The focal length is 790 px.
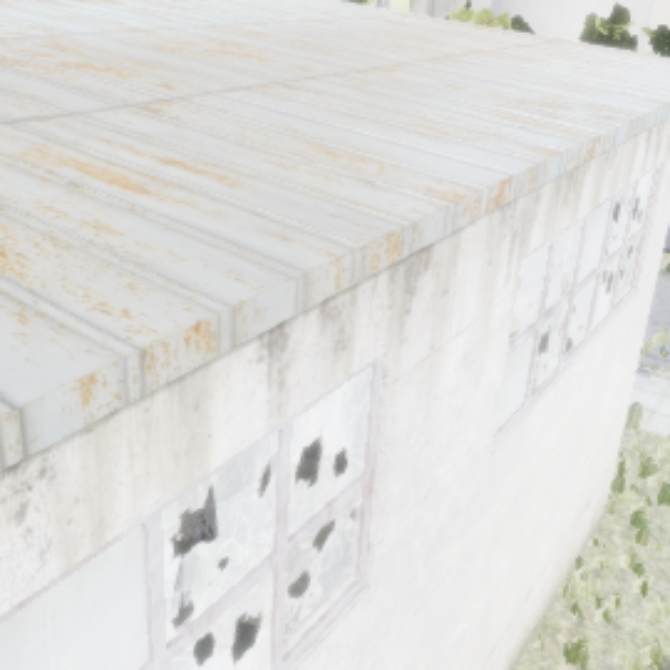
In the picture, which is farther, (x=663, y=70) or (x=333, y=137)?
(x=663, y=70)

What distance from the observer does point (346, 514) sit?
1377 cm

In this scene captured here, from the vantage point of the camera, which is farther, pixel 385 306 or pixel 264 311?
pixel 385 306

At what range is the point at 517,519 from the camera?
9912 millimetres

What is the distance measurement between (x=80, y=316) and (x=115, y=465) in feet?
2.68

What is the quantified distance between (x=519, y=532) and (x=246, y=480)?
14.9ft

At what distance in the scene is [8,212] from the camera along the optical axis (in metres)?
3.64

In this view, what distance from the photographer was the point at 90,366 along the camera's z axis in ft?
8.43

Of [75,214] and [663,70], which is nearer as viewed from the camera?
[75,214]

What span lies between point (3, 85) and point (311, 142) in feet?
8.22

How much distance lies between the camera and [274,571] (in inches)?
200

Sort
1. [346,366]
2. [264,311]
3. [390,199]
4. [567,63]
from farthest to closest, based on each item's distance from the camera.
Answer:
1. [567,63]
2. [346,366]
3. [390,199]
4. [264,311]

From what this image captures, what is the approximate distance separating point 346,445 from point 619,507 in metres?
5.41

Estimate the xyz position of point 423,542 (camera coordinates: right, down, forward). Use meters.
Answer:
(0.74, 1.80, 7.15)

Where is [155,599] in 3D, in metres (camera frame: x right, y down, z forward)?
(-0.92, 1.33, 4.00)

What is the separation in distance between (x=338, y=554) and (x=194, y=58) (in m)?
9.07

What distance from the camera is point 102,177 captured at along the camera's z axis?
427cm

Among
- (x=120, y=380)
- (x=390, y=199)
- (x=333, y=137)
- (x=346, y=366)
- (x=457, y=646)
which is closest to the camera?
(x=120, y=380)

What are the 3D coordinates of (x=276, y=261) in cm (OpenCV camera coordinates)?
(-27, -34, 356)

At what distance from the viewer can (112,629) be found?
39.4 feet

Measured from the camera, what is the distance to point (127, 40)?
332 inches

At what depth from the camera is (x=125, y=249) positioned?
345 cm

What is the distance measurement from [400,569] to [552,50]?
856 cm
